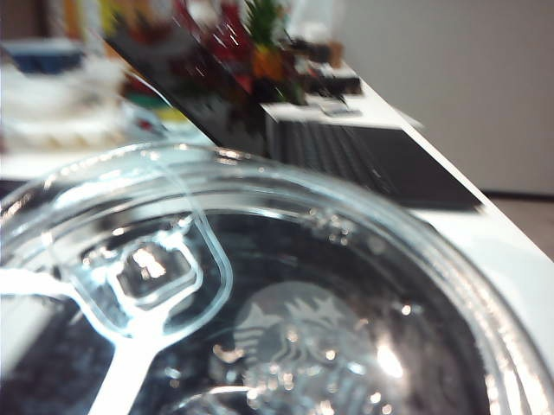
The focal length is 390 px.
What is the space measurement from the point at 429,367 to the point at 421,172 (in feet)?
1.07

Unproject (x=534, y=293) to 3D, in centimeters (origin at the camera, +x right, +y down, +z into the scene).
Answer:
(18.6, 6.3, 29.3)

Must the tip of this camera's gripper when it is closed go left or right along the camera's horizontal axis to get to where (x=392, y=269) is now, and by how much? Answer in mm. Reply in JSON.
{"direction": "right", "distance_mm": 72}

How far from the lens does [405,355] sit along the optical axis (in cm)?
18.7

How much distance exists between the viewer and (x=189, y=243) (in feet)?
0.81

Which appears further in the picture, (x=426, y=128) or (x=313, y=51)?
(x=426, y=128)

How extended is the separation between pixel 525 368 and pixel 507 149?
7.100 ft

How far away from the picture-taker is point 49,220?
253mm

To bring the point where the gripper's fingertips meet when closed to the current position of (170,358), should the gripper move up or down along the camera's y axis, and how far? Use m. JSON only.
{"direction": "down", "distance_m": 0.034}

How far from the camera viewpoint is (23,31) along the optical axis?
2.100 feet

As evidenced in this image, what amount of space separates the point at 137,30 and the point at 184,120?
9.29 inches

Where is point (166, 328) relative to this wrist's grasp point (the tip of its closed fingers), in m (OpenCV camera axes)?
(-0.050, 0.023, 0.104)

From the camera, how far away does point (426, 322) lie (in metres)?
0.20

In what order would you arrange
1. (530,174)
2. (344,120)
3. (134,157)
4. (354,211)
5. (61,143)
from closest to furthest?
1. (354,211)
2. (134,157)
3. (61,143)
4. (344,120)
5. (530,174)

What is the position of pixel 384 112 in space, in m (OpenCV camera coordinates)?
(0.204, -0.195, 0.800)

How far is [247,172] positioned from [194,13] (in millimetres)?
591

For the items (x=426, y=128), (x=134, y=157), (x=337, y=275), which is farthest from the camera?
(x=426, y=128)

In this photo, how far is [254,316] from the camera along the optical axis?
20.7cm

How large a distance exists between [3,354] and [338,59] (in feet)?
4.33

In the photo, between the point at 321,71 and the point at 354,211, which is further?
the point at 321,71

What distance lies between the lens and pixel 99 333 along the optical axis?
0.20 metres

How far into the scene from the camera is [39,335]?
19.3 centimetres

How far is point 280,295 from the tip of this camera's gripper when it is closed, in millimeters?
125

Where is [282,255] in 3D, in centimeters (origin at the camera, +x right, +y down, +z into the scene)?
(-0.1, 3.0, 24.6)

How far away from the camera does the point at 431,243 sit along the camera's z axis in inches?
9.60

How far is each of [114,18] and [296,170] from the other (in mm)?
505

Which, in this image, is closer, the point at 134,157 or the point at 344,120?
the point at 134,157
